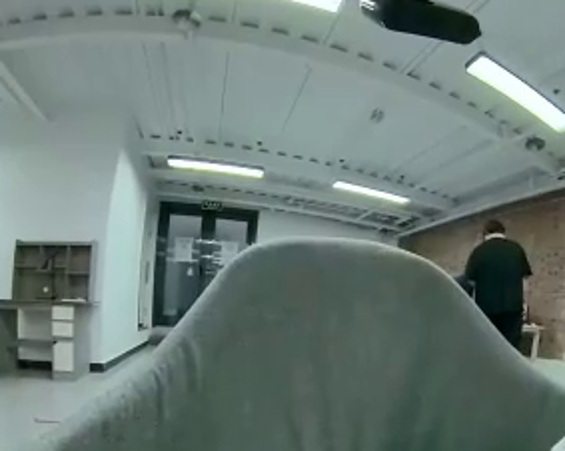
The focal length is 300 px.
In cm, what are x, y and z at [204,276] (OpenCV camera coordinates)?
(-116.7, 71.7, 444.7)

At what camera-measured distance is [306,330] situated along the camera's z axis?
0.885 feet

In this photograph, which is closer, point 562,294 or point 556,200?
point 562,294

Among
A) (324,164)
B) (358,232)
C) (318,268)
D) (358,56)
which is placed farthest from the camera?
(358,232)

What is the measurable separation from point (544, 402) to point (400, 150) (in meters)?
4.087

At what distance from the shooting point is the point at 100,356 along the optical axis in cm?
262.7

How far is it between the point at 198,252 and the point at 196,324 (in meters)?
4.472

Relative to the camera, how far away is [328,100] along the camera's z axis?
3.232 metres

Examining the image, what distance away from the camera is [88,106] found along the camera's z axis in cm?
325.2

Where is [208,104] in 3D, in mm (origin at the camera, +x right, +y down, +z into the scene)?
(-805, -1348, 3439)

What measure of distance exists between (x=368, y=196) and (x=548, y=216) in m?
2.592

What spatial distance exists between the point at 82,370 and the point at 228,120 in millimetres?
3111

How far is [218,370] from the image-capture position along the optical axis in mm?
219

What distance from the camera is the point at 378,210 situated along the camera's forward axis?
15.656 ft

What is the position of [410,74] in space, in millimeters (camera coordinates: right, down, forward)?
(1084, -1418, 2638)

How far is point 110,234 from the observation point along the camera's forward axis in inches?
120.14

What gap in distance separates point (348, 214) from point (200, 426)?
197.48 inches

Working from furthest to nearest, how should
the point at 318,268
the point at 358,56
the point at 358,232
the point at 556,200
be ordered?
the point at 358,232 > the point at 556,200 > the point at 358,56 > the point at 318,268

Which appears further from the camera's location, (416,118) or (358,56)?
(416,118)

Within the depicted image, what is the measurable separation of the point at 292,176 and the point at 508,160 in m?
2.975

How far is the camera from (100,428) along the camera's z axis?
13.5cm

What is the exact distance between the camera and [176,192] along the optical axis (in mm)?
4714

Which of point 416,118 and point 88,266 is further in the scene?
point 416,118
